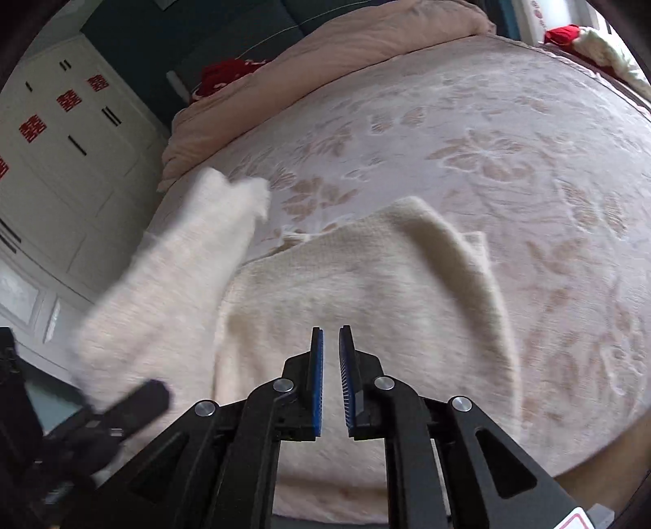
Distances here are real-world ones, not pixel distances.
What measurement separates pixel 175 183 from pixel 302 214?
92.3 centimetres

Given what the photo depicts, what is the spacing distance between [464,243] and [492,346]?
95mm

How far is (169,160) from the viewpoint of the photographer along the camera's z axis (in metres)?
0.912

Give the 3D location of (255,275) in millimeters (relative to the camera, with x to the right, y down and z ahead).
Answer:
(-95, 2, 324)

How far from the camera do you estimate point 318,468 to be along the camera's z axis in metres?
0.166

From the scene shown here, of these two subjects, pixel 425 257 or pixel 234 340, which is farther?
pixel 234 340

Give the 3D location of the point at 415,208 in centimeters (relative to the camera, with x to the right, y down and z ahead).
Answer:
(9.4, -7.0, 25.1)

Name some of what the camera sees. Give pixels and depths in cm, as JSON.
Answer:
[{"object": "bed", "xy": [488, 142], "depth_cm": 27.8}]

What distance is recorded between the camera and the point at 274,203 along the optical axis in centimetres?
42.2

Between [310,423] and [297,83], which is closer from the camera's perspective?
[310,423]

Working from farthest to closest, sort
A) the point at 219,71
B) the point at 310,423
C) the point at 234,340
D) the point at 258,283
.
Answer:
the point at 219,71
the point at 258,283
the point at 234,340
the point at 310,423

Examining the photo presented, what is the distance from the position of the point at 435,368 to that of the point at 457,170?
248mm

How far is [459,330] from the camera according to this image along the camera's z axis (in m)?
0.177

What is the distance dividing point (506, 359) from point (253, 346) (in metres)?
0.245

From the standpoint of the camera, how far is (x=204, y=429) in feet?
0.220

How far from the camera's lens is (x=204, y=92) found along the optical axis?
0.971m

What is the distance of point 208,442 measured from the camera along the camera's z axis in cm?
6.3

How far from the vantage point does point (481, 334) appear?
167 mm
